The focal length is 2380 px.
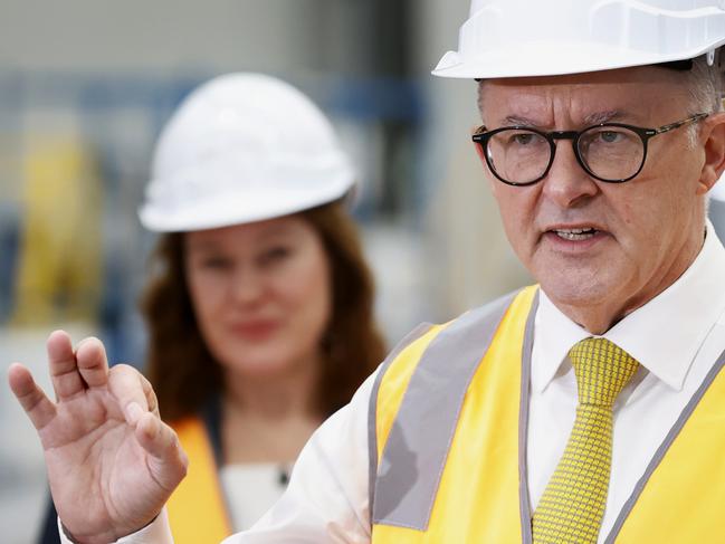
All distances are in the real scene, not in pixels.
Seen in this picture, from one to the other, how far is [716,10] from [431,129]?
987 centimetres

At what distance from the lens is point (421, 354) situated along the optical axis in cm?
360

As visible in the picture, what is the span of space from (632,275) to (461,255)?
9.11 m

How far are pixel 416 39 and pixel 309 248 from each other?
42.4 feet

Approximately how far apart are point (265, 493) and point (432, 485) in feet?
6.93

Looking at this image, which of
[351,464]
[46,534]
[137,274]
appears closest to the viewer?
[351,464]

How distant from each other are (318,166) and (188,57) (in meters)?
12.2

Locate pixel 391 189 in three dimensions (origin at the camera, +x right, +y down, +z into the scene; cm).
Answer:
(16, -44, 1276)

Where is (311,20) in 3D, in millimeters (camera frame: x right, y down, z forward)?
(-416, -2036, 19249)

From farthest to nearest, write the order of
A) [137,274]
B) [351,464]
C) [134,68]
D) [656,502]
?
[134,68]
[137,274]
[351,464]
[656,502]

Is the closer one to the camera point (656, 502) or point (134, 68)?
point (656, 502)

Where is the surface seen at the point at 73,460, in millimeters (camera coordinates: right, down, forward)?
(-412, 269, 3386)

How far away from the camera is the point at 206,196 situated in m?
5.70

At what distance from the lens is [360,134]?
1243 centimetres

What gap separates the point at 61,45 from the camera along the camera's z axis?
1761 centimetres

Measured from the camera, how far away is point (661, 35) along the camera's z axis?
3031 mm

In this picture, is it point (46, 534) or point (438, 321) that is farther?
point (438, 321)

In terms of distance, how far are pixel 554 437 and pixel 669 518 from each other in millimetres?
417

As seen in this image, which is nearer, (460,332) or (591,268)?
(591,268)

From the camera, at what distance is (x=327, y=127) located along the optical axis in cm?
625

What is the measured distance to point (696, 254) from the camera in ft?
10.5

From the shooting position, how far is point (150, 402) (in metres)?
3.38

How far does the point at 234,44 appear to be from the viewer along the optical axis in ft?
60.5
